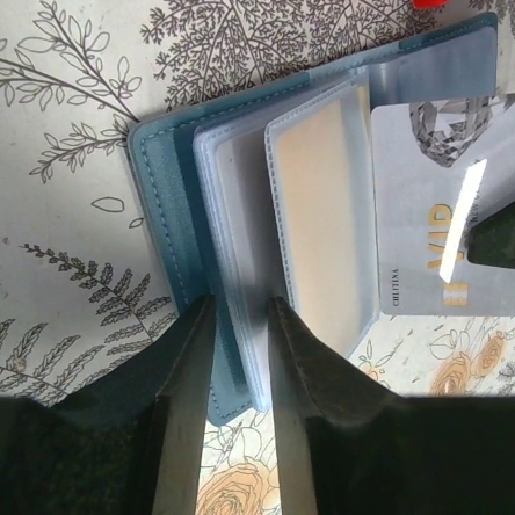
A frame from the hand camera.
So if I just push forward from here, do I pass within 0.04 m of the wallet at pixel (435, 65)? no
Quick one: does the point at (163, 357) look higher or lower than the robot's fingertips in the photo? Lower.
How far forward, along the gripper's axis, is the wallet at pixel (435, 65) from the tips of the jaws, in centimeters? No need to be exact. 8 cm forward.
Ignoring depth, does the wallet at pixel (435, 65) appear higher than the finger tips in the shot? Yes.
